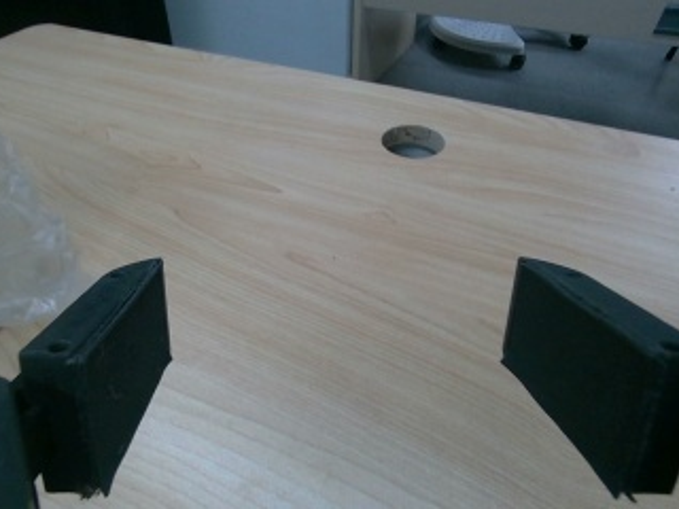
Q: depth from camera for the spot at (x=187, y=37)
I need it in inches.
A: Approx. 67.8 in
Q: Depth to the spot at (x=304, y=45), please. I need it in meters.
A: Approx. 1.593 m
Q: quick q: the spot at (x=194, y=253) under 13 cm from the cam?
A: Nope
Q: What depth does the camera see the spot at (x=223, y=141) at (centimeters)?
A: Approx. 37.8 cm
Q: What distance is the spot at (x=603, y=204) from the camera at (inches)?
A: Approx. 12.8 in
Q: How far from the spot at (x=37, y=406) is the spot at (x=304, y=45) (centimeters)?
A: Approx. 170.8 cm
